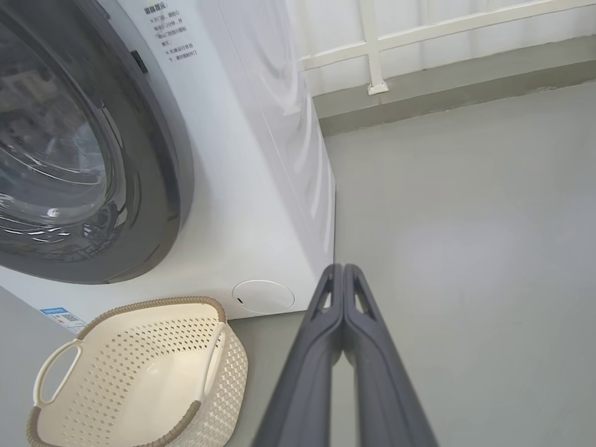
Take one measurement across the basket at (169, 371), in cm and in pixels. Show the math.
Physical span ≈ 30.5 cm
Endpoints: (39, 371), (246, 371)
Span in pixels = 246 − 39 = 207 px
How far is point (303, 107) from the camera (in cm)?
54.6
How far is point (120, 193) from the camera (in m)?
0.33
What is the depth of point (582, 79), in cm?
88.7
